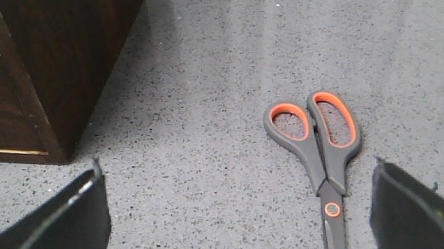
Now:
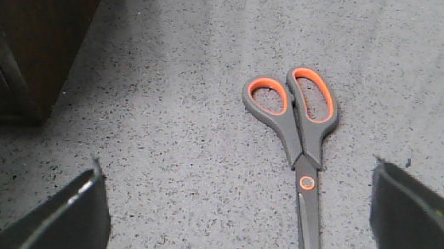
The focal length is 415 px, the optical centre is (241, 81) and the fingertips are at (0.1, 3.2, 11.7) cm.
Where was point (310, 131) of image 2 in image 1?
[333, 156]
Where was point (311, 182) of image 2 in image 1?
[336, 208]
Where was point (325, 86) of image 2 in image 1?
[346, 109]
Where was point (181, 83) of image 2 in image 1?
[203, 111]
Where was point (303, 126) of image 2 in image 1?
[325, 151]
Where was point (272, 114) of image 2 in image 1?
[294, 139]
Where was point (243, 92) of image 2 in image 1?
[264, 118]
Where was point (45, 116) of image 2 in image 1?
[72, 148]
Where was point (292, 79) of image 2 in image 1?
[312, 103]
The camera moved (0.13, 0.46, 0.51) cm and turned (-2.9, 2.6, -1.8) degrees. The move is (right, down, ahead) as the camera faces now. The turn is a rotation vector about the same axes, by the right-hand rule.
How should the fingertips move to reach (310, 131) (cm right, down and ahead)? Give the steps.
Same point in image 1: (333, 156)
Lens distortion: small
With the camera's turn undone = (333, 156) rotated by (2.9, -2.6, 1.8) degrees = (311, 136)
Shift in y = 136 − 131 = 5 px, too small to triangulate
Estimated depth ≈ 32.2 cm
Right of the camera = (x − centre x) × depth ÷ focal length = (310 − 241) × 32.2 ÷ 415 = 5.4 cm
Down from the camera = (y − centre y) × depth ÷ focal length = (131 − 81) × 32.2 ÷ 415 = 3.9 cm
From the fingertips = (right, down, depth) − fingertips = (5.4, 3.9, 32.2) − (0.1, 3.2, 11.7) = (5.3, 0.7, 20.5) cm
Between the fingers? no
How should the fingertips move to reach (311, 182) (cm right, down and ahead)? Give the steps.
Same point in image 1: (336, 208)
Lens distortion: small
With the camera's turn undone = (336, 208) rotated by (2.9, -2.6, 1.8) degrees = (312, 187)
Shift in y = 187 − 182 = 5 px, too small to triangulate
Estimated depth ≈ 29.1 cm
Right of the camera = (x − centre x) × depth ÷ focal length = (311 − 241) × 29.1 ÷ 415 = 4.9 cm
Down from the camera = (y − centre y) × depth ÷ focal length = (182 − 81) × 29.1 ÷ 415 = 7.1 cm
From the fingertips = (right, down, depth) − fingertips = (4.9, 7.1, 29.1) − (0.1, 3.2, 11.7) = (4.8, 3.9, 17.4) cm
Between the fingers? no
